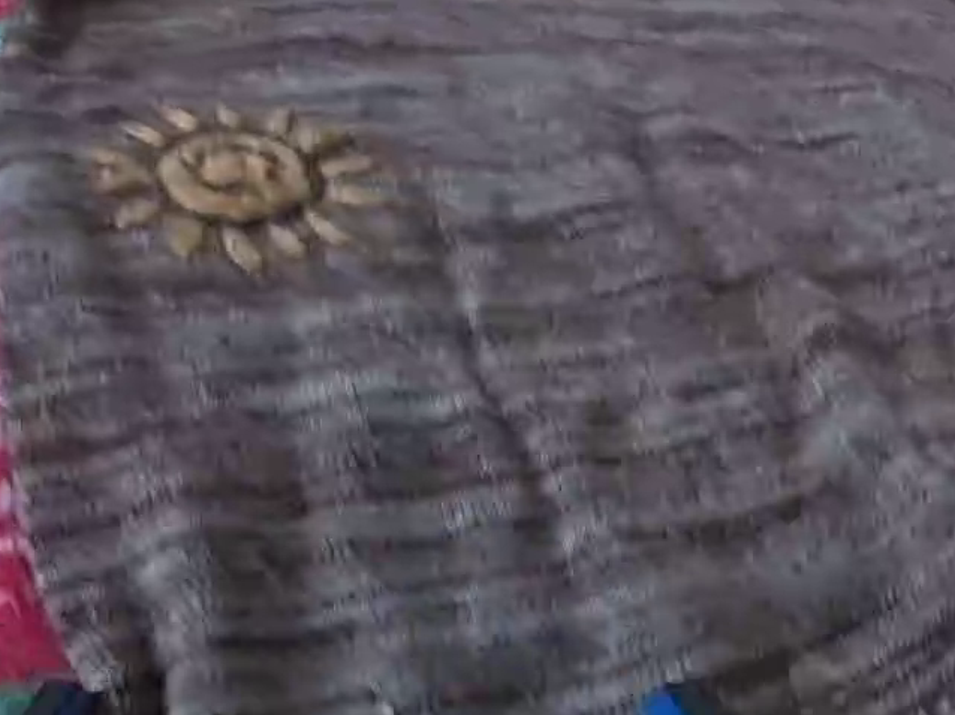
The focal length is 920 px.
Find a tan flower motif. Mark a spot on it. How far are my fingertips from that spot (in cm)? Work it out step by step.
Where the fingertips would meet: pixel (365, 695), depth ≈ 13.1 cm
Tan flower motif: pixel (247, 183), depth ≈ 17.2 cm
Forward = object depth - fingertip depth = 17.2 - 13.1 = 4.1 cm
Right of the fingertips ≈ -2.3 cm
Down from the fingertips ≈ -8.8 cm
Distance = sqrt(forward^2 + right^2 + down^2) = sqrt(4.1^2 + (-2.3)^2 + (-8.8)^2) = 10.0 cm
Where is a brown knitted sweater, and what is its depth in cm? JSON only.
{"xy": [547, 271], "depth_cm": 16.7}
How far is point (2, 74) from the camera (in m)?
0.190
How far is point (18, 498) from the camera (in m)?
0.129
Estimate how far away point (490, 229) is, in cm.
17.2
